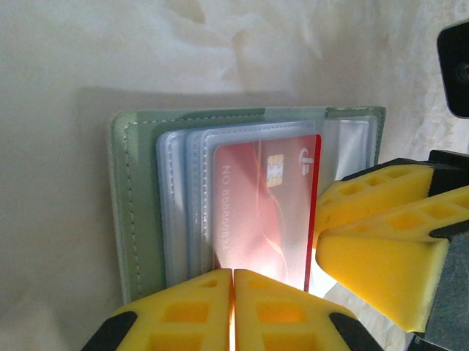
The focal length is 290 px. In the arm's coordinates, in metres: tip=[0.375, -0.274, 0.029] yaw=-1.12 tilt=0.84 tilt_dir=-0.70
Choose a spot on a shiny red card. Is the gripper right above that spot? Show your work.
Shiny red card: pixel (264, 220)
Spot straight below the gripper: (206, 269)
Gap right in the picture ≈ 0.014 m
Gap up in the picture ≈ 0.019 m
Picture right, in the arm's axes = (cos(yaw), sin(yaw)) = (cos(-1.12), sin(-1.12)) = (0.436, -0.900)
Picture up, in the arm's axes = (-sin(yaw), cos(yaw)) = (0.900, 0.436)
Move = gap right × picture right + gap up × picture up = 0.014 × (0.436, -0.900) + 0.019 × (0.900, 0.436) = (0.023, -0.004) m
Target = tip + move = (0.375, -0.274) + (0.023, -0.004) = (0.398, -0.278) m
Length of the move = √(0.023² + (-0.004)²) = 0.023 m
Lined up (within 0.02 m)? 0.023 ≥ 0.02, so no
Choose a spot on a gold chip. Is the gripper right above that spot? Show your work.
Gold chip: pixel (276, 170)
Spot straight below the gripper: (206, 269)
Gap right in the picture ≈ 0.018 m
Gap up in the picture ≈ 0.036 m
Picture right, in the arm's axes = (cos(yaw), sin(yaw)) = (cos(-1.12), sin(-1.12)) = (0.436, -0.900)
Picture up, in the arm's axes = (-sin(yaw), cos(yaw)) = (0.900, 0.436)
Move = gap right × picture right + gap up × picture up = 0.018 × (0.436, -0.900) + 0.036 × (0.900, 0.436) = (0.040, -0.001) m
Target = tip + move = (0.375, -0.274) + (0.040, -0.001) = (0.415, -0.275) m
Length of the move = √(0.040² + (-0.001)²) = 0.040 m
Lined up (within 0.02 m)? 0.040 ≥ 0.02, so no
